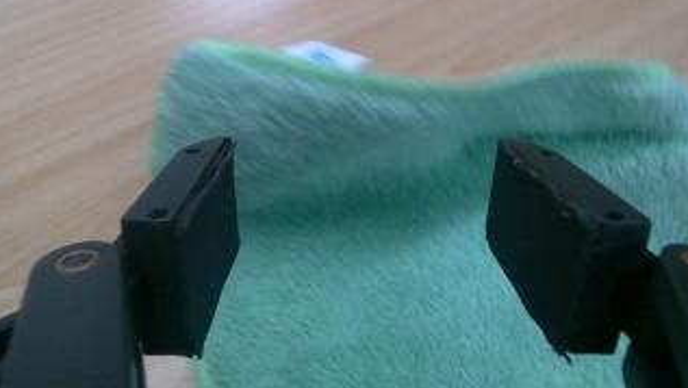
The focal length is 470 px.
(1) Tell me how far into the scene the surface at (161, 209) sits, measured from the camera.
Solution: Approximately 0.077 meters.
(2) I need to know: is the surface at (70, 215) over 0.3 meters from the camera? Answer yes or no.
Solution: No.
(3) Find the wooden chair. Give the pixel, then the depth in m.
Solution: Wooden chair not found.
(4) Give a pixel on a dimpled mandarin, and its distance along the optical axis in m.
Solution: No dimpled mandarin visible.
